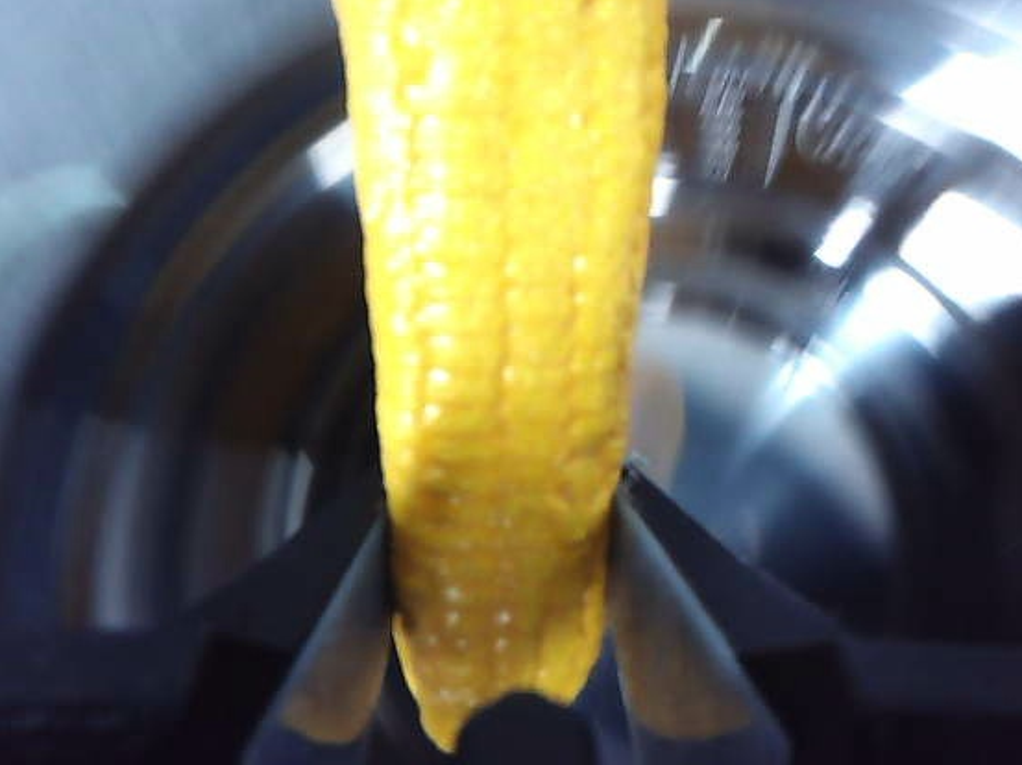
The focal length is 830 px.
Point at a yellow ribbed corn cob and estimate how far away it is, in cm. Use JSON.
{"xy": [499, 250], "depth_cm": 9.0}
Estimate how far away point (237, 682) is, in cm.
5.7
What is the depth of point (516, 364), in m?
0.09
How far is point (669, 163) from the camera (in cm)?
20.8
